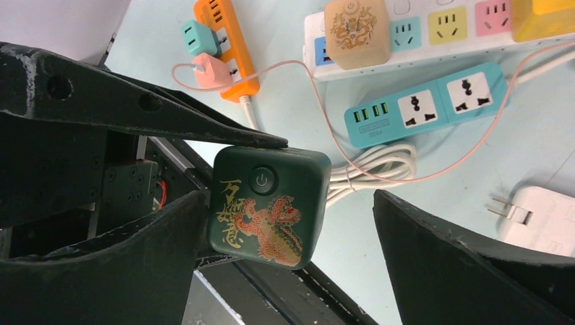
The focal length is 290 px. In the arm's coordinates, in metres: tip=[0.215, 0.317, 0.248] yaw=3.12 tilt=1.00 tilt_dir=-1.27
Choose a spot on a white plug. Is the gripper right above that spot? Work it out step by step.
White plug: pixel (538, 223)
Where the gripper would land: (288, 197)
Error right in the picture ≈ 0.160 m
Error up in the picture ≈ -0.034 m
Picture right, in the arm's axes = (cos(yaw), sin(yaw)) = (cos(3.12), sin(3.12)) = (-1.000, 0.022)
Picture up, in the arm's axes = (-sin(yaw), cos(yaw)) = (-0.022, -1.000)
Move = error right * picture right + error up * picture up = 0.160 * (-1.000, 0.022) + (-0.034) * (-0.022, -1.000) = (-0.159, 0.038) m
New position = tip + move = (0.215, 0.317) + (-0.159, 0.038) = (0.056, 0.355) m
Distance to move = sqrt((-0.159)^2 + 0.038^2) = 0.163 m
Lined up (within 0.02 m)? 0.163 >= 0.02, so no
